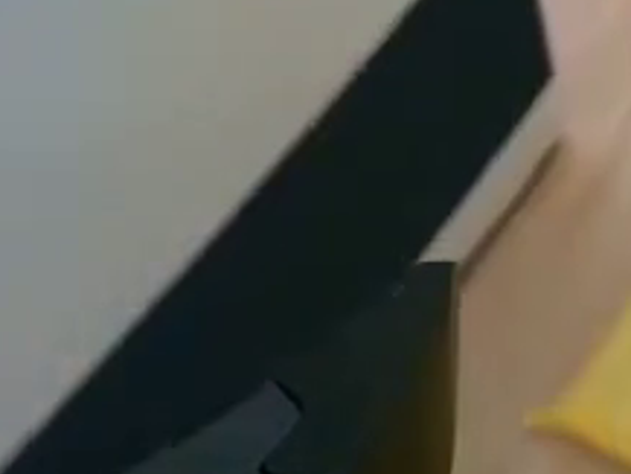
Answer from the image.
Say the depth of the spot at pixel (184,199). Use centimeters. Close to 17.8 cm.
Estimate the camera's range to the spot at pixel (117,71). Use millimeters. 157 mm, roughly.
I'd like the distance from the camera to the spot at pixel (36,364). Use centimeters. I'd estimate 16.7 cm.
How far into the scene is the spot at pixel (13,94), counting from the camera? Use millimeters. 145 mm from the camera.
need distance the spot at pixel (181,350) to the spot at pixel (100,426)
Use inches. roughly 0.8 in
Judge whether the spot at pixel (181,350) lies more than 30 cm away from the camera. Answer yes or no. No
